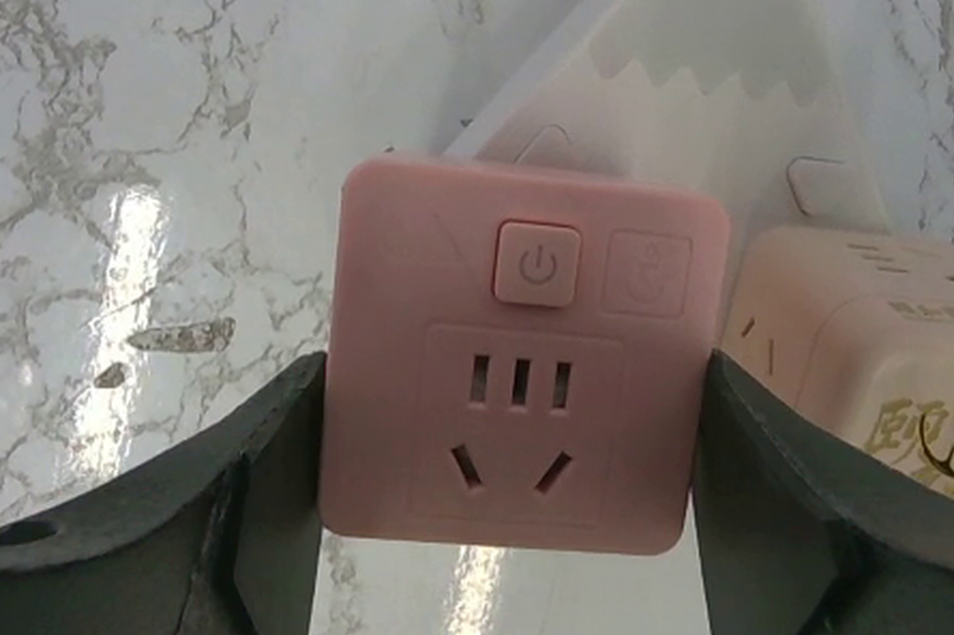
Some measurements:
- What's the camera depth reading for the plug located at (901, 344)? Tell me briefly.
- About 145 millimeters from the camera.
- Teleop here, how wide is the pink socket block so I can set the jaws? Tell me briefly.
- That'd be about 57 millimeters.
